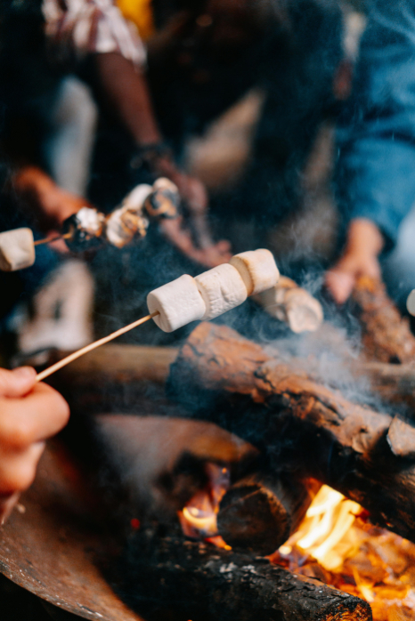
The estimated distance from the marshmallow on stick at (188, 302) to the thin roasting stick at (92, 347) is 6 centimeters.
The z-distance from the camera to the marshmallow on stick at (188, 302) is 23 centimeters.
Looking through the camera, the thin roasting stick at (92, 347) is about 22 centimeters away.
